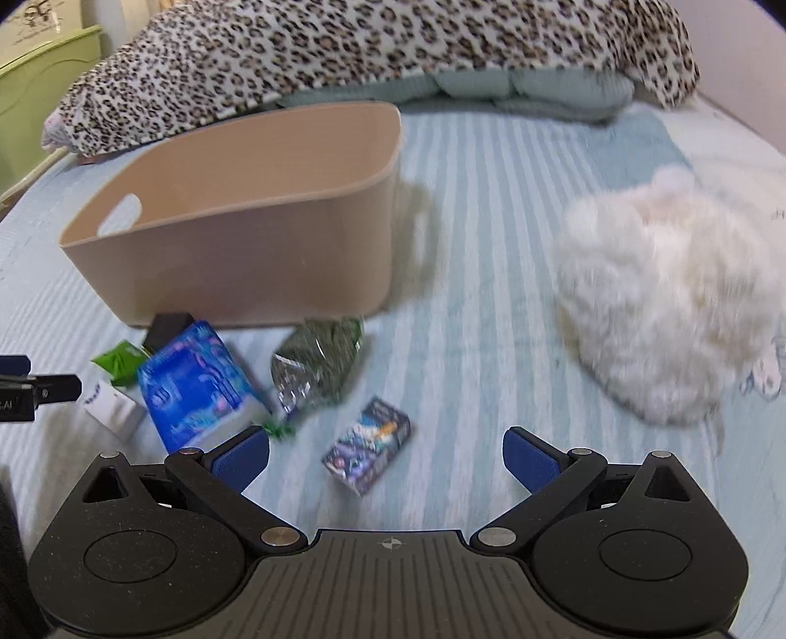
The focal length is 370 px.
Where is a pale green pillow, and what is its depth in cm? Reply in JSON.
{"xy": [516, 83], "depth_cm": 50.8}
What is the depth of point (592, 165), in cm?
42.2
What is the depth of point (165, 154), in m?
0.32
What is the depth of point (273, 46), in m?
0.45
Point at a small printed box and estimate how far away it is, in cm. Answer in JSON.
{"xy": [369, 454], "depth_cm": 18.8}
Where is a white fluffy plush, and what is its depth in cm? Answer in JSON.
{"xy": [668, 305], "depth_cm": 16.1}
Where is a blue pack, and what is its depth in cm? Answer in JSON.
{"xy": [196, 388], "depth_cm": 20.3}
